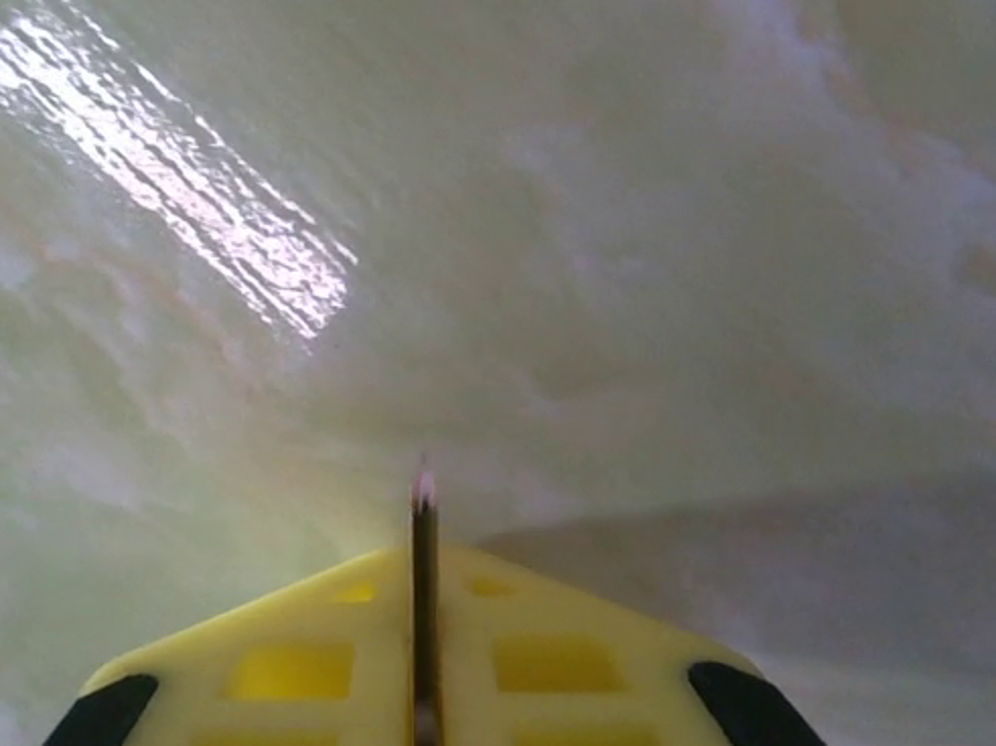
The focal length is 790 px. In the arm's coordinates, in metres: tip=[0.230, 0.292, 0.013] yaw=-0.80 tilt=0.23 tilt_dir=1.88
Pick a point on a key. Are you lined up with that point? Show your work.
Key: pixel (422, 513)
Where the gripper would land: (424, 575)
Offset right in the image: about 0.001 m
Offset up in the image: about 0.011 m
Image right, in the arm's axes = (cos(yaw), sin(yaw)) = (cos(-0.80), sin(-0.80)) = (0.697, -0.717)
Image up, in the arm's axes = (-sin(yaw), cos(yaw)) = (0.717, 0.697)
Move = offset right * image right + offset up * image up = 0.001 * (0.697, -0.717) + 0.011 * (0.717, 0.697) = (0.009, 0.007) m
Goal = tip + move = (0.230, 0.292) + (0.009, 0.007) = (0.239, 0.299) m
Distance to move = sqrt(0.009^2 + 0.007^2) = 0.011 m
Lined up (within 0.02 m)? 0.011 < 0.02, so yes
